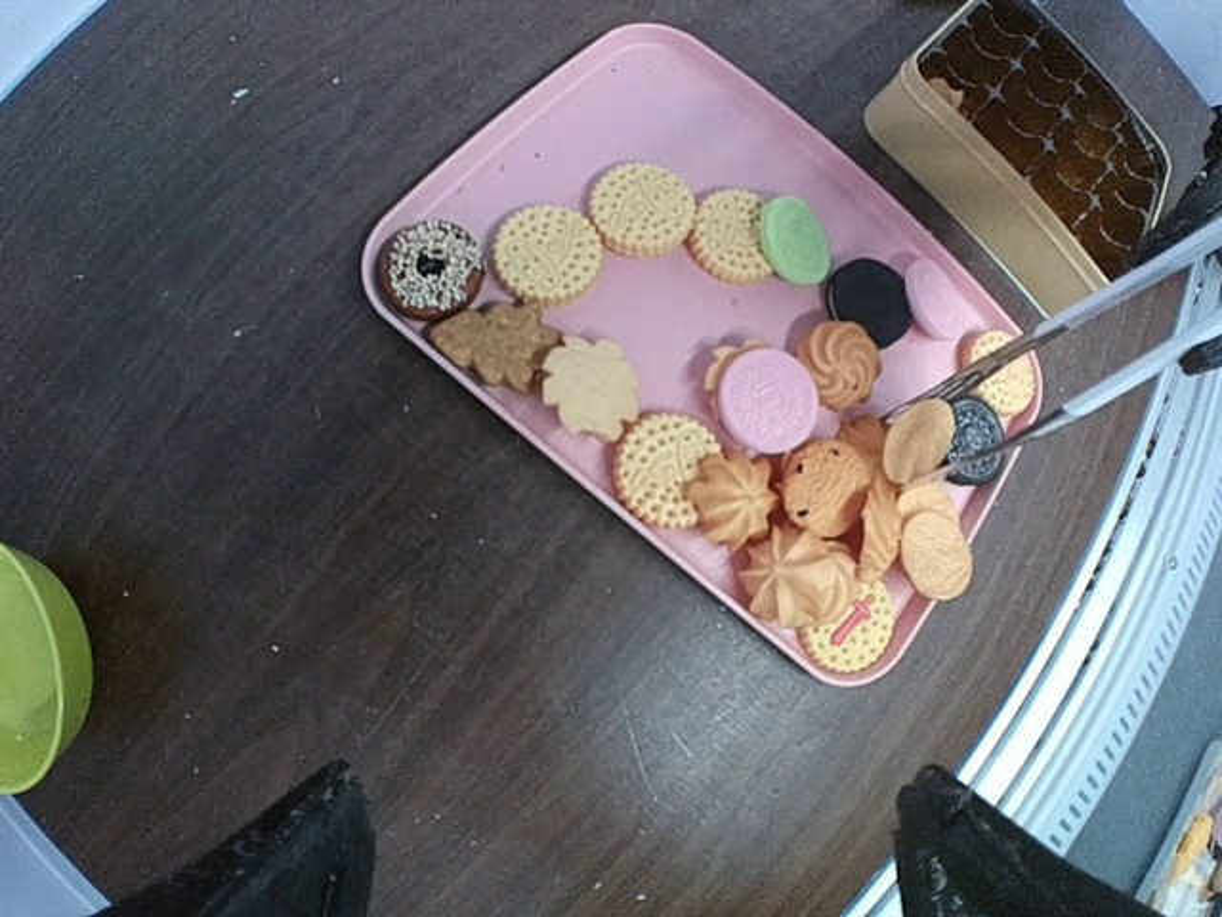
Can you estimate how far the tan ridged cookie at (642, 209) is from the black cookie at (867, 295)? Use a full sentence. Answer: The segment joining the black cookie at (867, 295) and the tan ridged cookie at (642, 209) has a length of 115 mm.
Does the tan ridged cookie at (642, 209) stretch wider than 30 mm? (yes/no) Answer: yes
